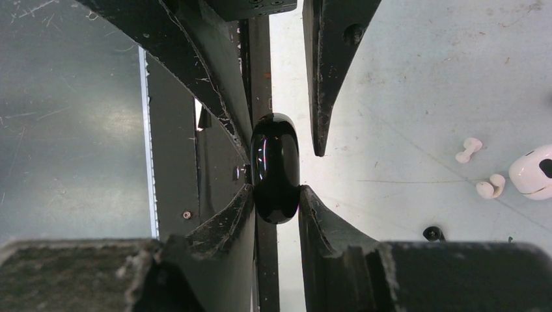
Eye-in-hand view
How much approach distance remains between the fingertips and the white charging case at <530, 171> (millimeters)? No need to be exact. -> 76
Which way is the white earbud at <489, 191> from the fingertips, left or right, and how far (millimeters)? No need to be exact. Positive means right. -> 214
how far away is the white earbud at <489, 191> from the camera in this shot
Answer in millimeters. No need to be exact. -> 279
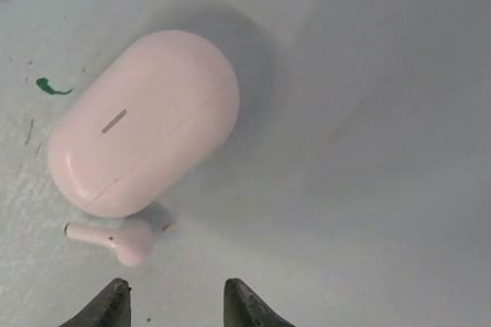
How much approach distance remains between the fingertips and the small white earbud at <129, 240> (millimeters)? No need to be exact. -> 29
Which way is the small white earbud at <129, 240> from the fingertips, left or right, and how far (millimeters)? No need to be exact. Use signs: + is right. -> -17
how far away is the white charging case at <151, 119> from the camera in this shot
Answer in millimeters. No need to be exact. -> 136
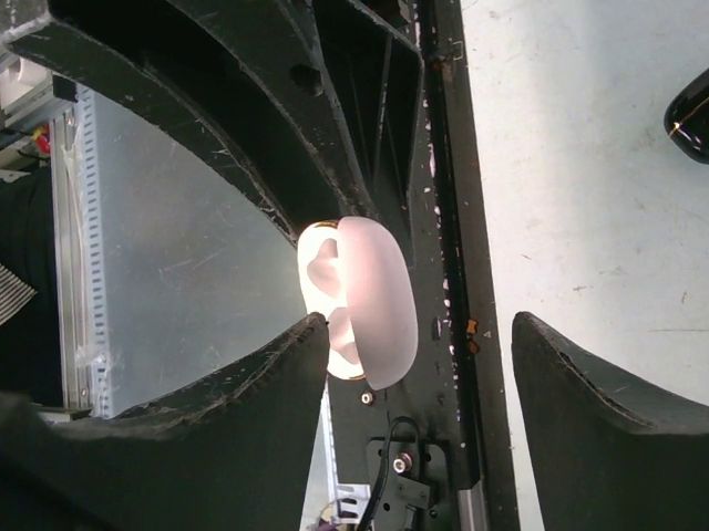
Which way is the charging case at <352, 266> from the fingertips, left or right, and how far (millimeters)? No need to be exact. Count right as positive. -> -18
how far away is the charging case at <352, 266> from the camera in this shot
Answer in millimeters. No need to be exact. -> 135
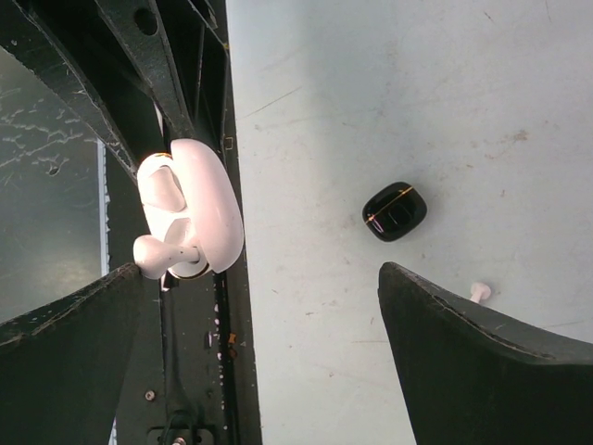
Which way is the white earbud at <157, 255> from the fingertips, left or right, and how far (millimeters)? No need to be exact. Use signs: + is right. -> -37
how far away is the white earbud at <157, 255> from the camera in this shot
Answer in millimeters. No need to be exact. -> 146
